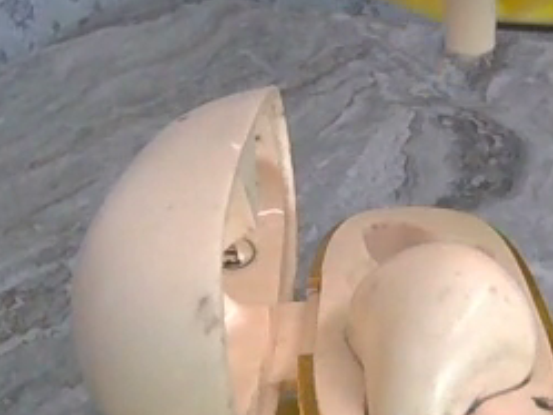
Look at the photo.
If you numbered the pale beige earbud at <443, 333> and the lid from left to right, which would get number 1: the lid or the pale beige earbud at <443, 333>?
A. the lid
B. the pale beige earbud
Answer:
A
If a cloth were dragged sideways across the view toward the left, which would be the final one it met, the lid or the pale beige earbud at <443, 333>?
A. the pale beige earbud
B. the lid
Answer:
B
